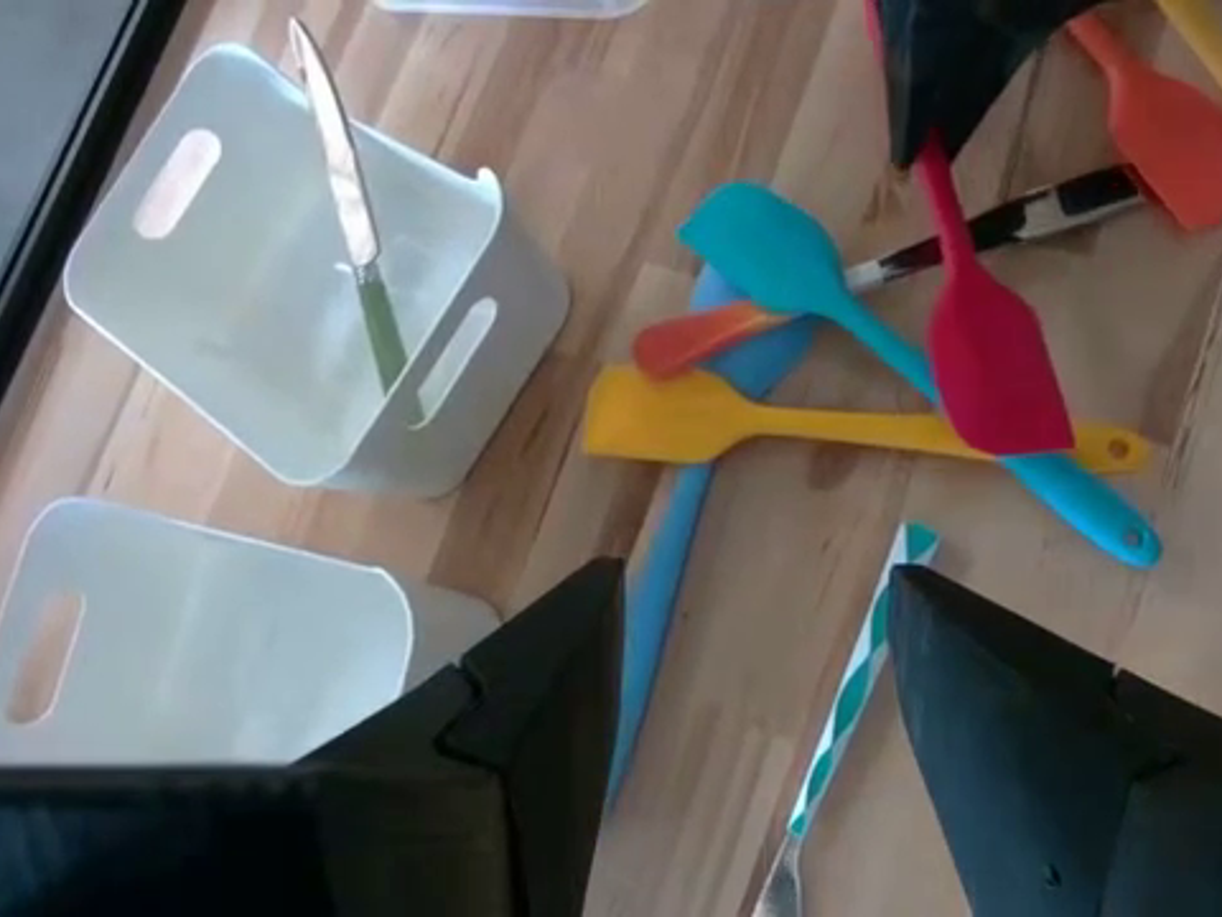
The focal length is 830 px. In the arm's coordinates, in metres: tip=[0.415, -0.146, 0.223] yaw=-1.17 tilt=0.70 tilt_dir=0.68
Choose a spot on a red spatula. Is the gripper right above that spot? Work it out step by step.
Red spatula: pixel (994, 370)
Going straight down, the gripper lands at: (834, 692)
Gap right in the picture ≈ 0.059 m
Gap up in the picture ≈ 0.095 m
Picture right, in the arm's axes = (cos(yaw), sin(yaw)) = (cos(-1.17), sin(-1.17)) = (0.390, -0.921)
Picture up, in the arm's axes = (-sin(yaw), cos(yaw)) = (0.921, 0.390)
Move = gap right × picture right + gap up × picture up = 0.059 × (0.390, -0.921) + 0.095 × (0.921, 0.390) = (0.111, -0.017) m
New position = tip + move = (0.415, -0.146) + (0.111, -0.017) = (0.526, -0.163) m
Distance to move = √(0.111² + (-0.017)²) = 0.112 m
Lined up (within 0.02 m)? 0.112 ≥ 0.02, so no
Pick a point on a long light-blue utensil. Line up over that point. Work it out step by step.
Long light-blue utensil: pixel (650, 612)
Going straight down, the gripper lands at: (834, 692)
Gap right in the picture ≈ -0.071 m
Gap up in the picture ≈ 0.031 m
Picture right, in the arm's axes = (cos(yaw), sin(yaw)) = (cos(-1.17), sin(-1.17)) = (0.390, -0.921)
Picture up, in the arm's axes = (-sin(yaw), cos(yaw)) = (0.921, 0.390)
Move = gap right × picture right + gap up × picture up = -0.071 × (0.390, -0.921) + 0.031 × (0.921, 0.390) = (0.001, 0.077) m
New position = tip + move = (0.415, -0.146) + (0.001, 0.077) = (0.416, -0.069) m
Distance to move = √(0.001² + 0.077²) = 0.077 m
Lined up before the move (within 0.02 m)? 0.077 ≥ 0.02, so no
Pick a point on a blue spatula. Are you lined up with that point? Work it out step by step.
Blue spatula: pixel (803, 255)
Going straight down, the gripper lands at: (834, 692)
Gap right in the picture ≈ -0.001 m
Gap up in the picture ≈ 0.159 m
Picture right, in the arm's axes = (cos(yaw), sin(yaw)) = (cos(-1.17), sin(-1.17)) = (0.390, -0.921)
Picture up, in the arm's axes = (-sin(yaw), cos(yaw)) = (0.921, 0.390)
Move = gap right × picture right + gap up × picture up = -0.001 × (0.390, -0.921) + 0.159 × (0.921, 0.390) = (0.146, 0.063) m
New position = tip + move = (0.415, -0.146) + (0.146, 0.063) = (0.561, -0.083) m
Distance to move = √(0.146² + 0.063²) = 0.159 m
Lined up (within 0.02 m)? 0.159 ≥ 0.02, so no
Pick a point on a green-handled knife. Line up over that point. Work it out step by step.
Green-handled knife: pixel (352, 217)
Going straight down, the gripper lands at: (834, 692)
Gap right in the picture ≈ -0.198 m
Gap up in the picture ≈ 0.206 m
Picture right, in the arm's axes = (cos(yaw), sin(yaw)) = (cos(-1.17), sin(-1.17)) = (0.390, -0.921)
Picture up, in the arm's axes = (-sin(yaw), cos(yaw)) = (0.921, 0.390)
Move = gap right × picture right + gap up × picture up = -0.198 × (0.390, -0.921) + 0.206 × (0.921, 0.390) = (0.113, 0.263) m
New position = tip + move = (0.415, -0.146) + (0.113, 0.263) = (0.528, 0.117) m
Distance to move = √(0.113² + 0.263²) = 0.286 m
Lined up before the move (within 0.02 m)? 0.286 ≥ 0.02, so no
